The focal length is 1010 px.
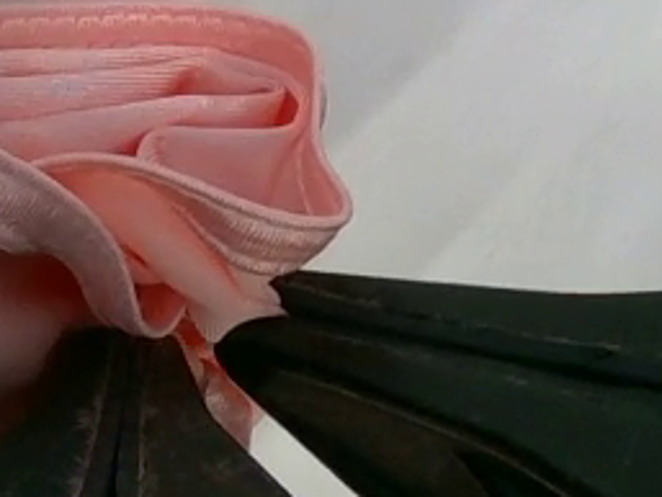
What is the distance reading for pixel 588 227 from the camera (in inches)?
11.11

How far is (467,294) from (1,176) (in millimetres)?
53

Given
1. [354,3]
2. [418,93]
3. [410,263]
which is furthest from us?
[410,263]

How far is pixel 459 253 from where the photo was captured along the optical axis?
9.13 inches

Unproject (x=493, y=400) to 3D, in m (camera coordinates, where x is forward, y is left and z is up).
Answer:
(0.104, -0.016, -0.015)

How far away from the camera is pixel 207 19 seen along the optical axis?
13.1cm

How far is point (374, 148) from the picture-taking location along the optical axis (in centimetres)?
19.1

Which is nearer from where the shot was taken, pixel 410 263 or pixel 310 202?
pixel 310 202

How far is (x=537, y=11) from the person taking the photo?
218 millimetres

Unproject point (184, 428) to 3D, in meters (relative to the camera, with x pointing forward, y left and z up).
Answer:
(0.101, 0.015, -0.018)

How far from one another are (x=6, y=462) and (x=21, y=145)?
40 mm

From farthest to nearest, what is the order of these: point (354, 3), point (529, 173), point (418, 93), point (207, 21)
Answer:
point (529, 173) → point (418, 93) → point (354, 3) → point (207, 21)

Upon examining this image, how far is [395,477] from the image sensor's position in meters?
0.12

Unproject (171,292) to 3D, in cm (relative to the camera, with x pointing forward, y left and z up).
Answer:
(12.2, 2.0, -0.5)

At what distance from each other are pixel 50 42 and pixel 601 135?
176 millimetres

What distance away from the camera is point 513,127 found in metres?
0.23

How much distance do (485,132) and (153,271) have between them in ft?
0.39

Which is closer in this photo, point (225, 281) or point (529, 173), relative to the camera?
point (225, 281)

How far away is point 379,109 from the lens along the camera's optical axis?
188 millimetres

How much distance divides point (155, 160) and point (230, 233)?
1.3 centimetres

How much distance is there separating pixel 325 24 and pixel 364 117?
0.92 inches

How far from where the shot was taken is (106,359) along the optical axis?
0.12m

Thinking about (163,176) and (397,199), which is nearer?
(163,176)
